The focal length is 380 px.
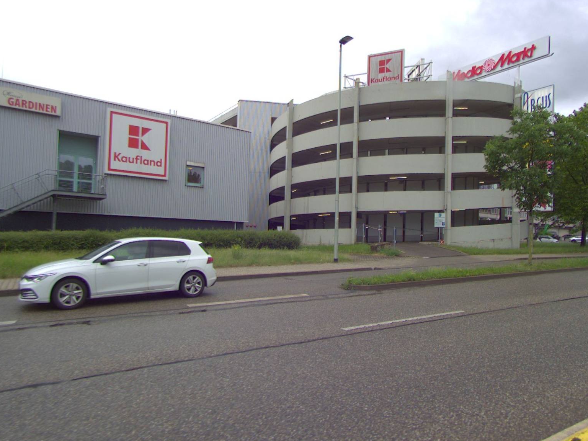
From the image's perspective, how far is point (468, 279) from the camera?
486 inches

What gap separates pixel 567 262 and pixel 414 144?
20.2 metres

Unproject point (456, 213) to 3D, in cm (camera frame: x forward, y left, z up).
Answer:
(3634, -1538, 60)

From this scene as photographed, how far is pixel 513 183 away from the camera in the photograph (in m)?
15.4

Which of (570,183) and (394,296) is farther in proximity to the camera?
(570,183)

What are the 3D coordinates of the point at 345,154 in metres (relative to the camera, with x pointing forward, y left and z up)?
(37.16, -5.07, 6.21)

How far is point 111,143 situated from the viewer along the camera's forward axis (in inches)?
931

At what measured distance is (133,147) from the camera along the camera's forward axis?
24.4 m

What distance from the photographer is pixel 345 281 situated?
10599mm

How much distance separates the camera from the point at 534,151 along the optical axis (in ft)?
49.9

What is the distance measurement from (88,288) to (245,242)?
13.2 meters

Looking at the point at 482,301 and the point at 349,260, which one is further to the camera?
the point at 349,260

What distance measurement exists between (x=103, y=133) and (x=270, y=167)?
76.9 feet

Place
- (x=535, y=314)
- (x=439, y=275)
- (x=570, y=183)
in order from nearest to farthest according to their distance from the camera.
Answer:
1. (x=535, y=314)
2. (x=439, y=275)
3. (x=570, y=183)

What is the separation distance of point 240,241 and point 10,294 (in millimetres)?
12111

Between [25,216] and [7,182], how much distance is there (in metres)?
3.25

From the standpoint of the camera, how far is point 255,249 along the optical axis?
18417 millimetres

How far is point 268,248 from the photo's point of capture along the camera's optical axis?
64.6ft

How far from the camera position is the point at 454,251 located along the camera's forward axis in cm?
2467

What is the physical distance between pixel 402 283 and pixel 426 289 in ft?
3.59

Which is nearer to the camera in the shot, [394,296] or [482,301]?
[482,301]

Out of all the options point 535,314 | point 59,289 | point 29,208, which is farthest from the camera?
point 29,208

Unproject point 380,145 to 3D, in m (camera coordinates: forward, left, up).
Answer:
(35.10, -7.98, 6.64)
